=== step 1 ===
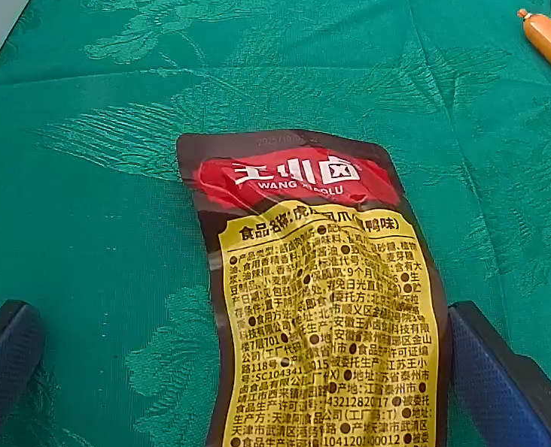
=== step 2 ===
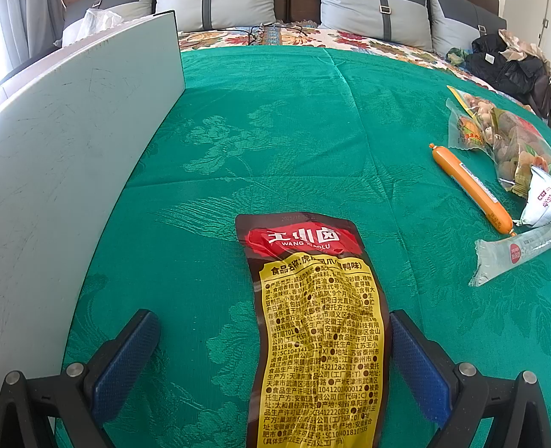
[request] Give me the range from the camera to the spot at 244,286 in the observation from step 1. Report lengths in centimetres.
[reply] 12 cm
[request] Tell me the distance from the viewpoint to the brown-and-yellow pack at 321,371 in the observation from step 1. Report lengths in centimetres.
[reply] 10 cm
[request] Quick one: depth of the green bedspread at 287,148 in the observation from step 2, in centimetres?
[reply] 19 cm
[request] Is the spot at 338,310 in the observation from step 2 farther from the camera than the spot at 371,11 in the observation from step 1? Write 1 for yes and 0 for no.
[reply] 0
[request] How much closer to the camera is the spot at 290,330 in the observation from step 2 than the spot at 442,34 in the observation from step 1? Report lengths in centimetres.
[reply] 8 cm
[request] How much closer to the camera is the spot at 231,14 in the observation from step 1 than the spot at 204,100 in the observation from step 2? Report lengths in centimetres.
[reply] 6 cm
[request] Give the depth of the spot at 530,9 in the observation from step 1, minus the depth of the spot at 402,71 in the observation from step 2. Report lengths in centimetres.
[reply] -15 cm
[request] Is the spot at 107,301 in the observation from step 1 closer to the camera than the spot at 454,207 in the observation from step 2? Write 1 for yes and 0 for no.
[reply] 1
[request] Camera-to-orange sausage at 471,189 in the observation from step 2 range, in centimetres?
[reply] 16 cm
